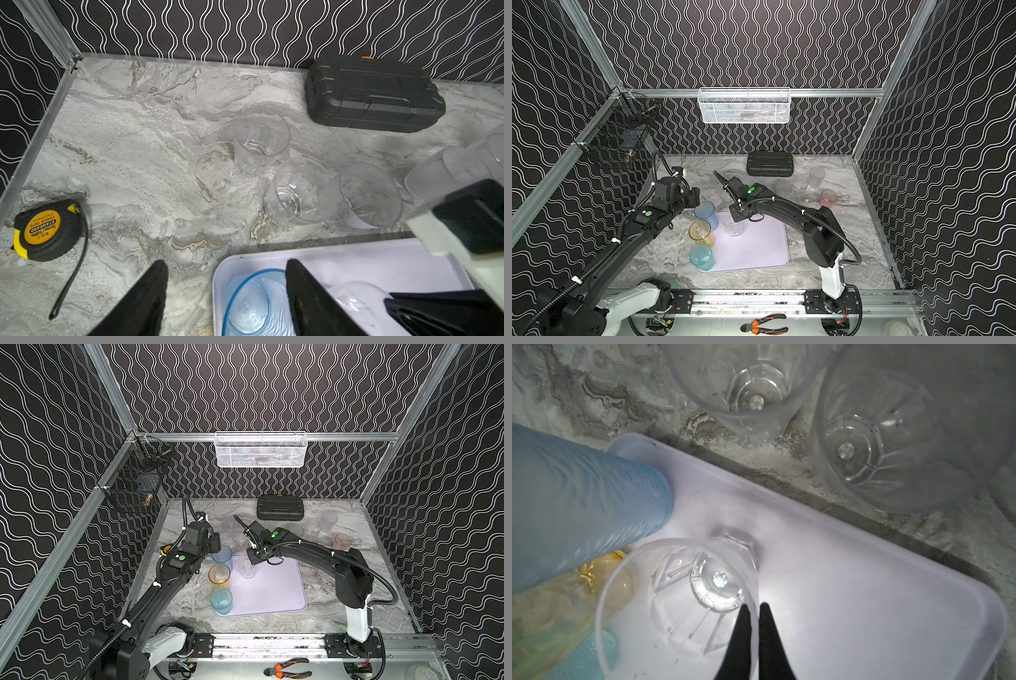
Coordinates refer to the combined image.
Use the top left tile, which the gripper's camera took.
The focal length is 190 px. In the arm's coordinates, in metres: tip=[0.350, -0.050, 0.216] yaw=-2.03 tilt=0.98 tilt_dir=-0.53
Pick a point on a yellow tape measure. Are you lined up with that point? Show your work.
Yellow tape measure: at (47, 229)
Going straight down, the gripper lands at: (213, 274)
Error right in the image ~ -0.217 m
Error up in the image ~ 0.049 m
Image right, in the arm's axes = (cos(yaw), sin(yaw)) = (cos(-2.03), sin(-2.03)) = (-0.443, -0.896)
Image up, in the arm's axes = (-sin(yaw), cos(yaw)) = (0.896, -0.443)
Move = error right * image right + error up * image up = -0.217 * (-0.443, -0.896) + 0.049 * (0.896, -0.443) = (0.140, 0.173) m
New position = tip + move = (0.350, -0.050) + (0.140, 0.173) = (0.490, 0.123) m
Distance to move = sqrt(0.140**2 + 0.173**2) = 0.223 m
Lined up (within 0.02 m)? 0.223 >= 0.02, so no
